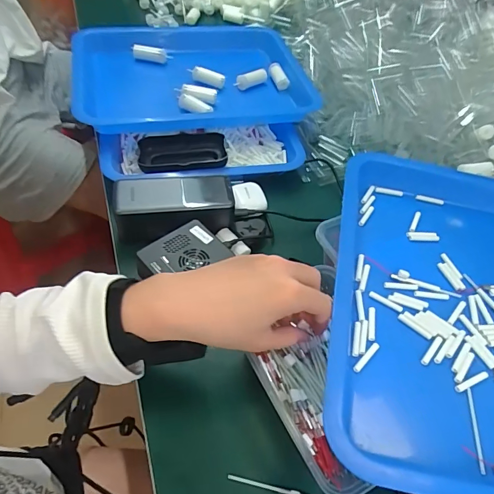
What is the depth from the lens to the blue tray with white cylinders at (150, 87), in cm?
59.1
